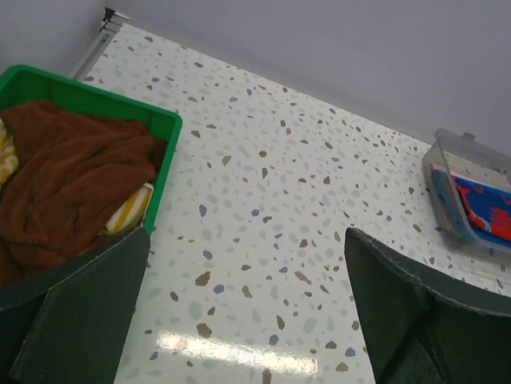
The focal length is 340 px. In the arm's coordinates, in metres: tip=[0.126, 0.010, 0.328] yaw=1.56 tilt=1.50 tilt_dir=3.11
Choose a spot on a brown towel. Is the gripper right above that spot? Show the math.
Brown towel: at (82, 164)
Where the gripper would land: (149, 359)
Gap right in the picture ≈ -0.128 m
Gap up in the picture ≈ 0.198 m
Picture right, in the arm's axes = (cos(yaw), sin(yaw)) = (cos(1.56), sin(1.56)) = (0.011, 1.000)
Picture up, in the arm's axes = (-sin(yaw), cos(yaw)) = (-1.000, 0.011)
Move = gap right × picture right + gap up × picture up = -0.128 × (0.011, 1.000) + 0.198 × (-1.000, 0.011) = (-0.199, -0.126) m
Goal = tip + move = (0.126, 0.010) + (-0.199, -0.126) = (-0.073, -0.116) m
Length of the move = √((-0.199)² + (-0.126)²) = 0.236 m
Lined up (within 0.02 m)? 0.236 ≥ 0.02, so no
